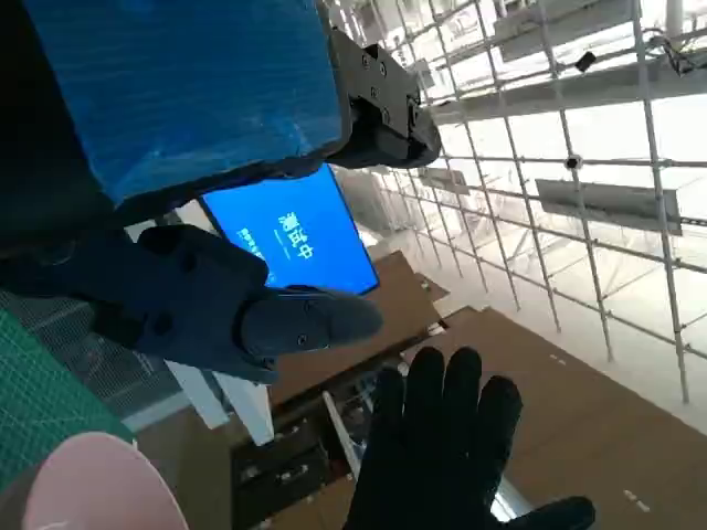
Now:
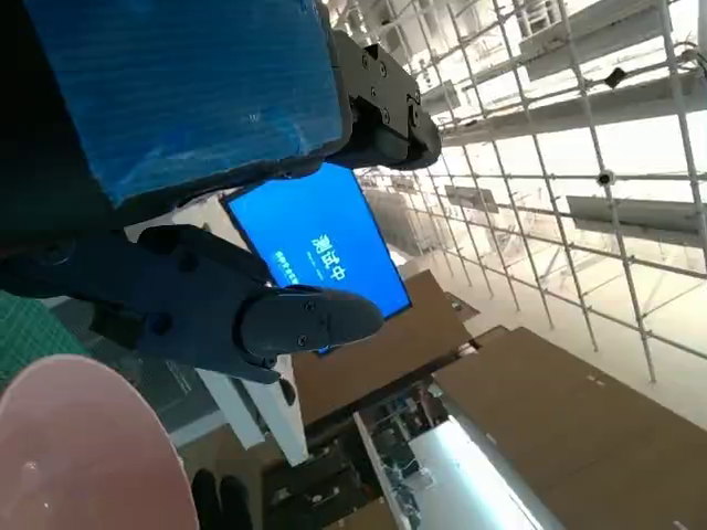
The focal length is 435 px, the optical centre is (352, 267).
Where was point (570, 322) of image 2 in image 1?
[535, 304]
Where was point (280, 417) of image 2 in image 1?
[246, 400]
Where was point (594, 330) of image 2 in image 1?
[558, 311]
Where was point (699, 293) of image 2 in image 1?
[657, 275]
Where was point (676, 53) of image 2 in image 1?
[644, 39]
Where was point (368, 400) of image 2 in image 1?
[337, 380]
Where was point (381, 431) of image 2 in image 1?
[350, 409]
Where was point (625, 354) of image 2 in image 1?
[586, 335]
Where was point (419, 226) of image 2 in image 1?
[391, 207]
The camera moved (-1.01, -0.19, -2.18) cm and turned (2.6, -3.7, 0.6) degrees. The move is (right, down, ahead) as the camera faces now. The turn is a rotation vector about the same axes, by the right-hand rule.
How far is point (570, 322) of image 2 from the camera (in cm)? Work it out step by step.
In image 1: (535, 304)
Lens distortion: small
With the camera's turn undone = (535, 304) rotated by (-2.6, 3.7, -0.6) degrees = (571, 323)
Disparity in x = 571 − 570 = 1 px, too small to triangulate
Estimated depth ≈ 391.8 cm
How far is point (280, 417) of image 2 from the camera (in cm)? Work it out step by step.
In image 1: (246, 400)
Lens distortion: small
With the camera's turn undone = (246, 400) rotated by (-2.6, 3.7, -0.6) degrees = (275, 421)
Disparity in x = 275 − 280 = -5 px, too small to triangulate
Estimated depth ≈ 118.4 cm
